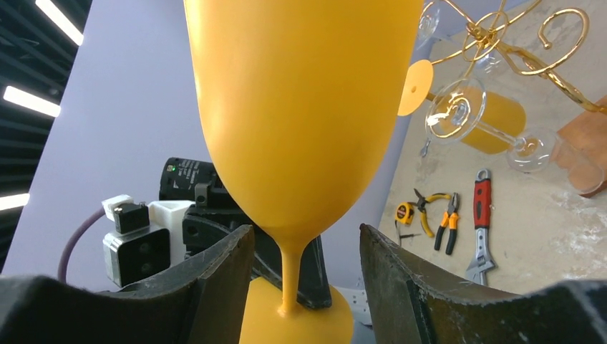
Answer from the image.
Question: If the rack seen at <555, 79> were pushed directly away from the centre of the photo, which way would it move in the image, left or right?
Answer: right

Question: Would tapping the rack seen at <555, 79> from the left move it closer to the middle of the image?
Answer: no

